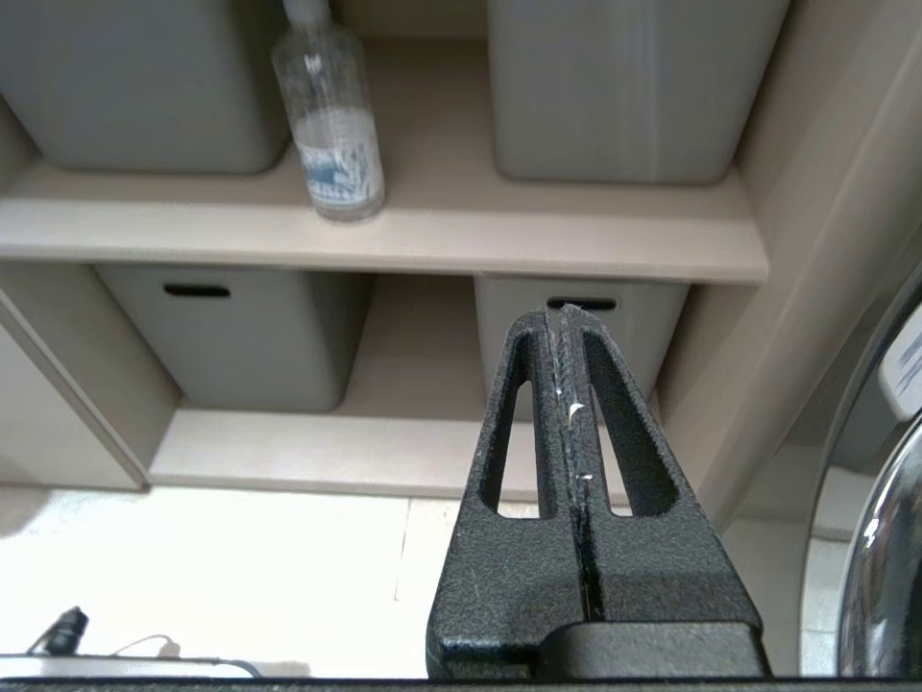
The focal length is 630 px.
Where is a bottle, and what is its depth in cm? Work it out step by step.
Pixel: (320, 56)
Edge pixels: (288, 116), (369, 102)
Apparent size = sqrt((369 - 288)^2 + (116 - 102)^2) = 82 px
Actual size: about 6.6 cm
Depth = focal length * actual size / apparent size = 630 * 6.6 / 82 = 50.7 cm
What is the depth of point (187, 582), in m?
0.807
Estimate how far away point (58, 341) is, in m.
0.681
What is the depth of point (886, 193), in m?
0.426
